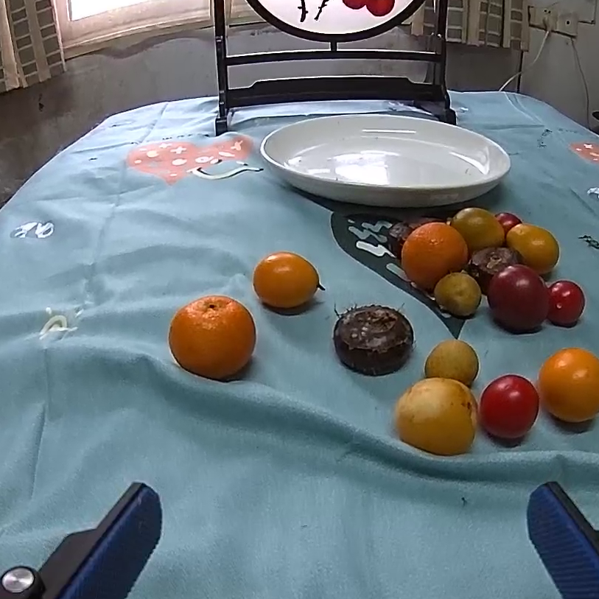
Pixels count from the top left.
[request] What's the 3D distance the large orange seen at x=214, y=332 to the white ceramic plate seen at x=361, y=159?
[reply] 13.1 inches.
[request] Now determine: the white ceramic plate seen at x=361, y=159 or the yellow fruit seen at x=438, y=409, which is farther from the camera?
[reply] The white ceramic plate.
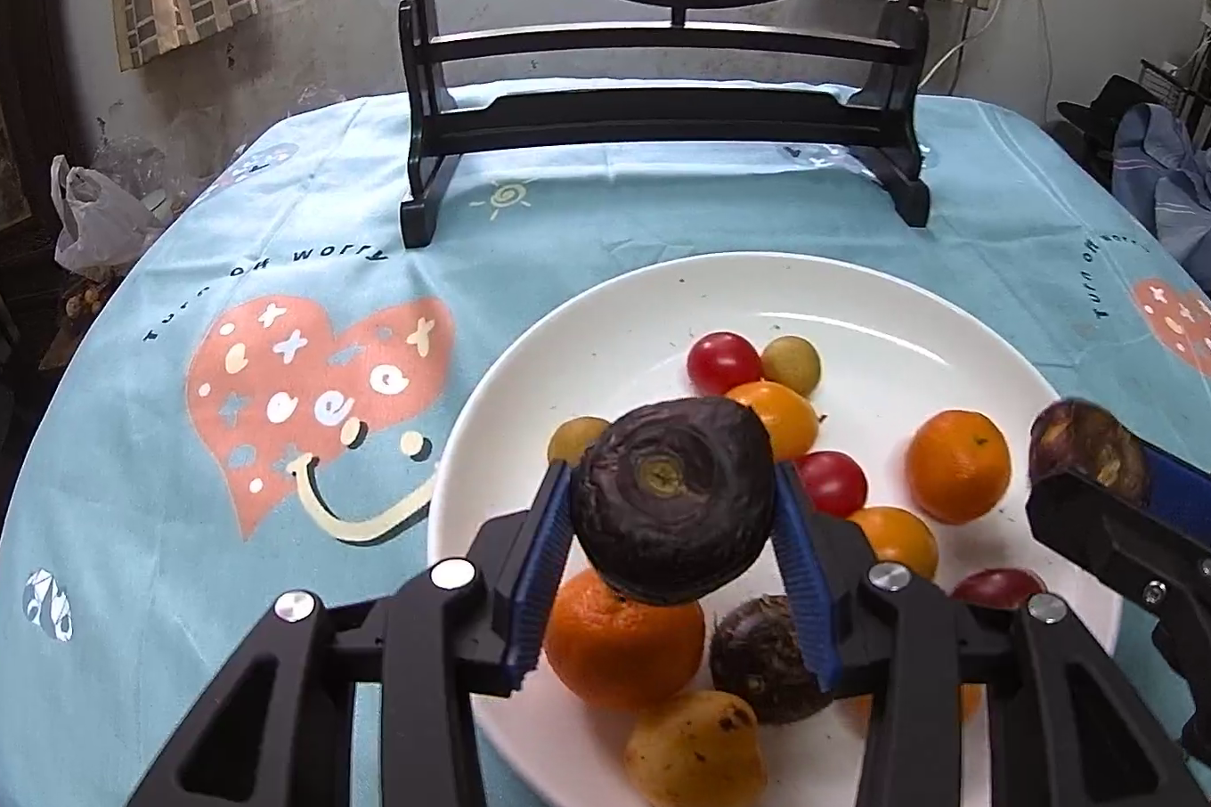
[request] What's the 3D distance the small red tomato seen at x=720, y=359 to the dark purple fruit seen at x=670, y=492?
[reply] 4.6 inches.
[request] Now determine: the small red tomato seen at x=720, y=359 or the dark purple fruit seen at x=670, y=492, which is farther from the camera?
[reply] The small red tomato.
